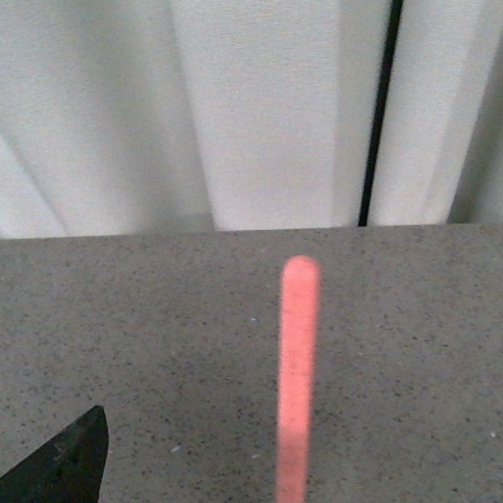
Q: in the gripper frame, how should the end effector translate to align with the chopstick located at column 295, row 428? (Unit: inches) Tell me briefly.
Jog 0.0 inches left and 0.4 inches down.
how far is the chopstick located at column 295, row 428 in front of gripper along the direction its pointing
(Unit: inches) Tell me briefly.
0.3 inches forward.
